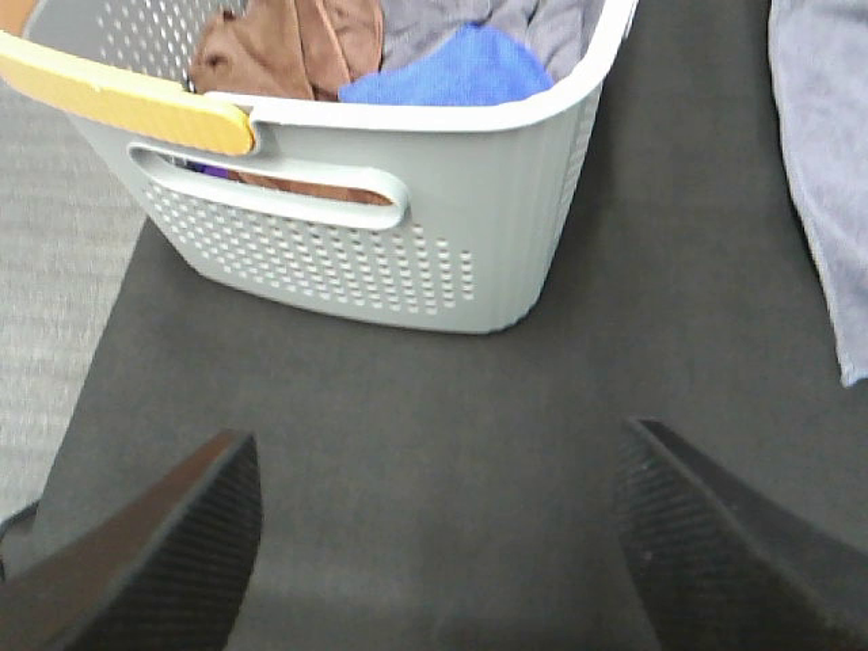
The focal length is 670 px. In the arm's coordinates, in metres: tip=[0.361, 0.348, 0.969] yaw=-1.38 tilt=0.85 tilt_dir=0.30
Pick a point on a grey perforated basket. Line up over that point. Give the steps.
Grey perforated basket: at (407, 259)
Going straight down, the gripper lands at: (478, 582)
Gap right in the image ~ -0.026 m
Gap up in the image ~ 0.134 m
Image right, in the arm's axes = (cos(yaw), sin(yaw)) = (cos(-1.38), sin(-1.38)) = (0.190, -0.982)
Image up, in the arm's axes = (-sin(yaw), cos(yaw)) = (0.982, 0.190)
Move = gap right * image right + gap up * image up = -0.026 * (0.190, -0.982) + 0.134 * (0.982, 0.190) = (0.127, 0.051) m
New position = tip + move = (0.361, 0.348) + (0.127, 0.051) = (0.488, 0.399) m
Distance to move = sqrt(0.127**2 + 0.051**2) = 0.137 m
Lined up before the move (within 0.02 m)? 0.137 >= 0.02, so no
